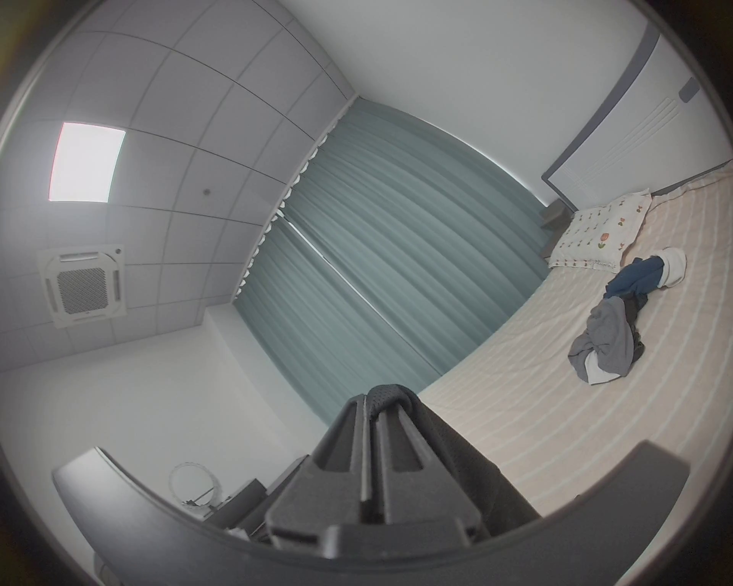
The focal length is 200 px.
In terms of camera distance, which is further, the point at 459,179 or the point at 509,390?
the point at 459,179

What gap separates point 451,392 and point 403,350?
2.523 feet

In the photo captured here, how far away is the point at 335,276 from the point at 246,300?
5.355 ft

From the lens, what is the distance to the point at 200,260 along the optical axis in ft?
6.127

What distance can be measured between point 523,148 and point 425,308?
1447mm

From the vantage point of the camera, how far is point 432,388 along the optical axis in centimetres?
133.4

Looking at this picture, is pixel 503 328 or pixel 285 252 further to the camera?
pixel 285 252

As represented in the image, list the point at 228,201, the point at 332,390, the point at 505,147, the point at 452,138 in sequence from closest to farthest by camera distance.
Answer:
the point at 505,147, the point at 452,138, the point at 228,201, the point at 332,390

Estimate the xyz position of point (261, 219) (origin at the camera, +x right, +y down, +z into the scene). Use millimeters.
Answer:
(-1288, -917, 2195)

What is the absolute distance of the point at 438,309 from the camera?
64.91 inches

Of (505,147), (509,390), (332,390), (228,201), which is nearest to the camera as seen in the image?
(509,390)

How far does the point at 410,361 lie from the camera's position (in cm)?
178.8

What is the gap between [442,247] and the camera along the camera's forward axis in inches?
62.36

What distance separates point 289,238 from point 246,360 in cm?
167.4

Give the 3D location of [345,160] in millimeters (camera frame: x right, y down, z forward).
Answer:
(-210, -1400, 1838)

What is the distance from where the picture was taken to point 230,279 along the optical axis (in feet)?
8.052

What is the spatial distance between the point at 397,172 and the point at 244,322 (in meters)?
2.852

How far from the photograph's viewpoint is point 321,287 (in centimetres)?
209.2

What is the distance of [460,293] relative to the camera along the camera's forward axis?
1.563 metres

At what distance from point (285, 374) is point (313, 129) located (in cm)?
304.4

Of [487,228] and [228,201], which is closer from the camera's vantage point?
[487,228]

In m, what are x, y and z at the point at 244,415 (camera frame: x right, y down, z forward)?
(-1.543, 1.559, 2.031)

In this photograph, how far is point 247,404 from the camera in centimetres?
215.6
